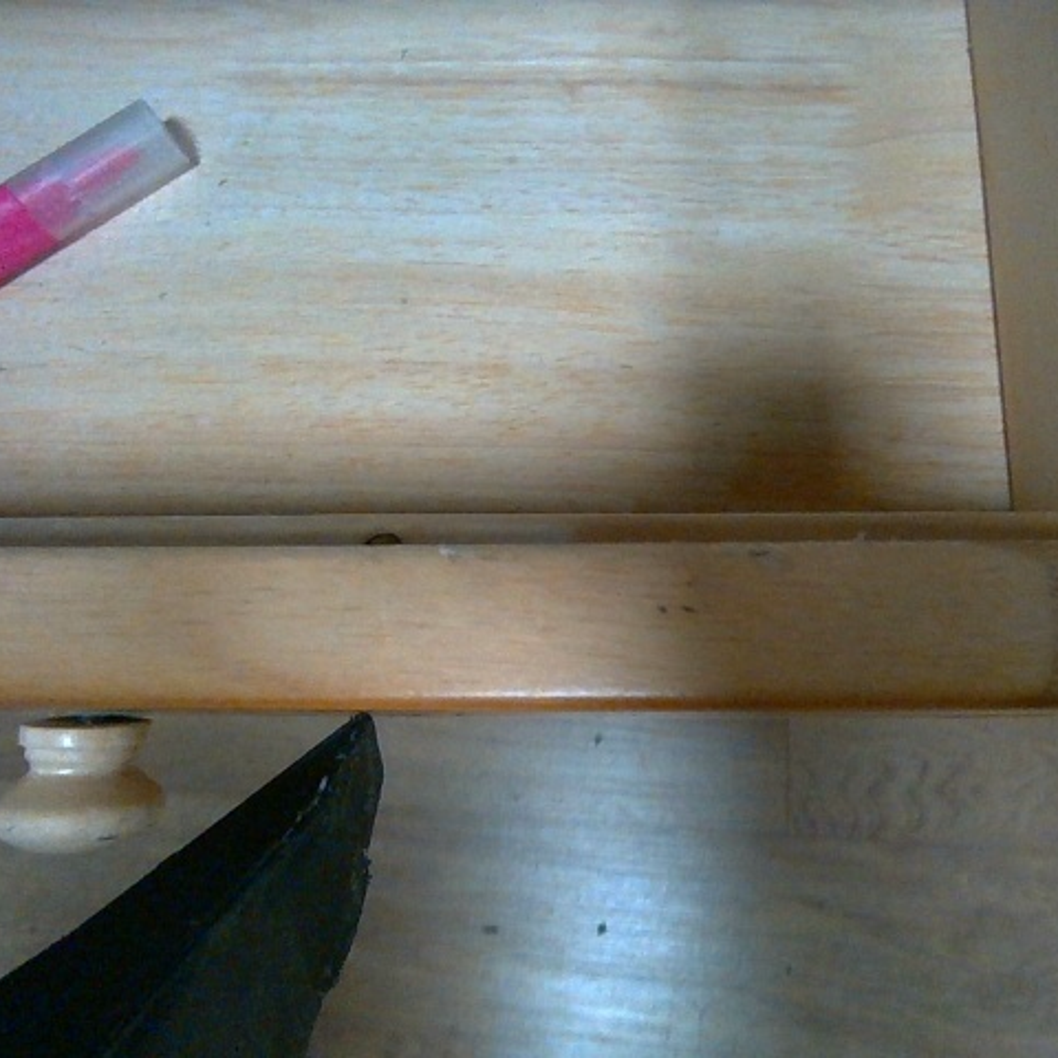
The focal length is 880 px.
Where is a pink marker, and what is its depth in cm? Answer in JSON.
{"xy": [45, 199], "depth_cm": 20.2}
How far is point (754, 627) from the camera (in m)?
0.085
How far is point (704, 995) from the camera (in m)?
0.432
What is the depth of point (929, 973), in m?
0.430
